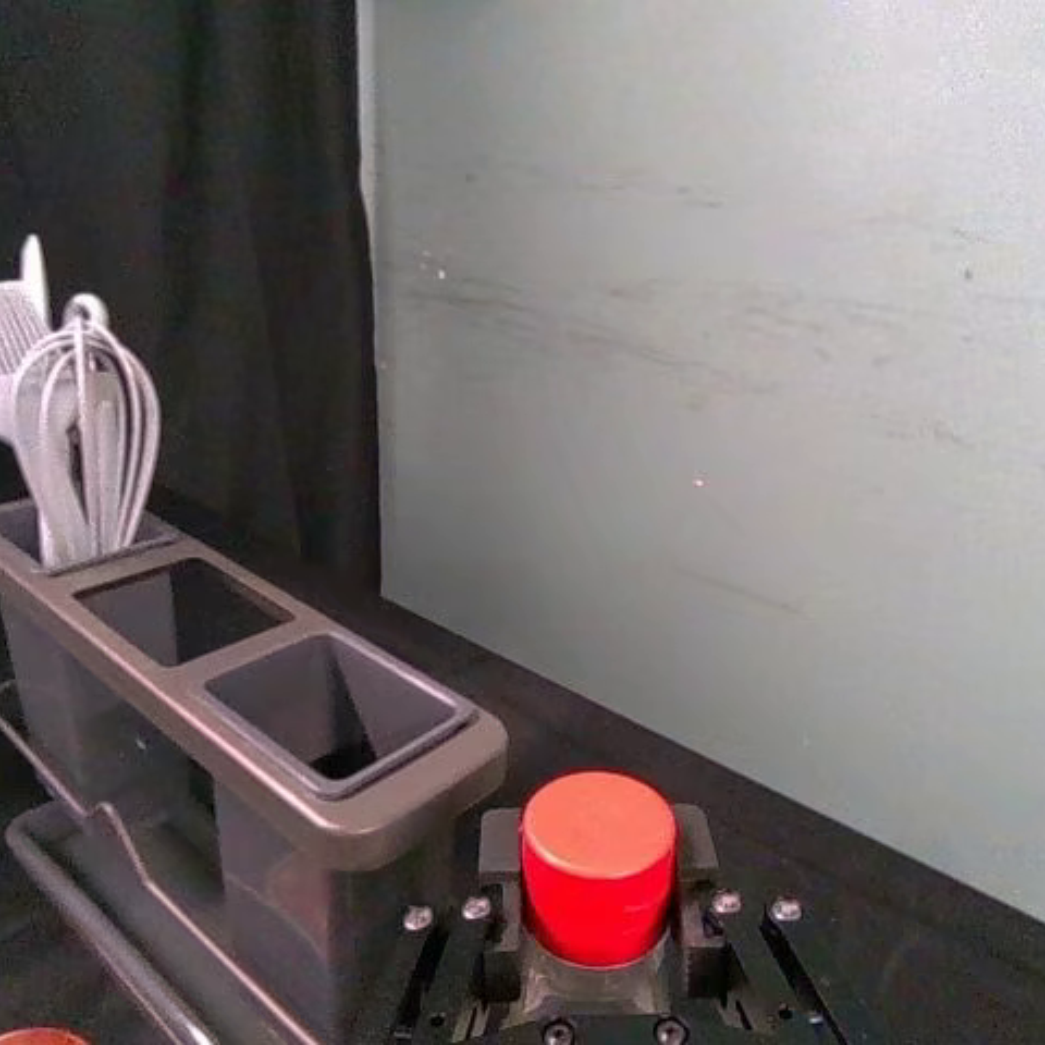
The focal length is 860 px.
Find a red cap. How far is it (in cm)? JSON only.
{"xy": [595, 828], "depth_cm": 14.0}
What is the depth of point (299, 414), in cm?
97.6
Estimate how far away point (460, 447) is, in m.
0.950
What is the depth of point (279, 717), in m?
0.263
